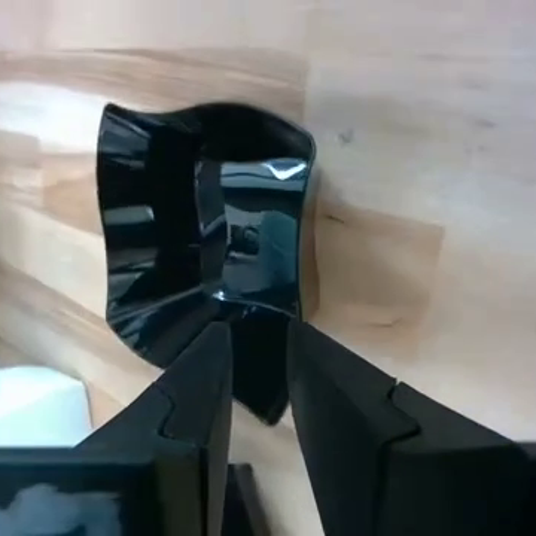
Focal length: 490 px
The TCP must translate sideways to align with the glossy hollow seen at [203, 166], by 0.7 inches left.
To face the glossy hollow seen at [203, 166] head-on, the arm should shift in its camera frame up.
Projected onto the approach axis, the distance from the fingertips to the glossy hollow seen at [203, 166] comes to 2.6 inches.
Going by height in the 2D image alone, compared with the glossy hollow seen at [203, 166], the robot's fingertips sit lower.
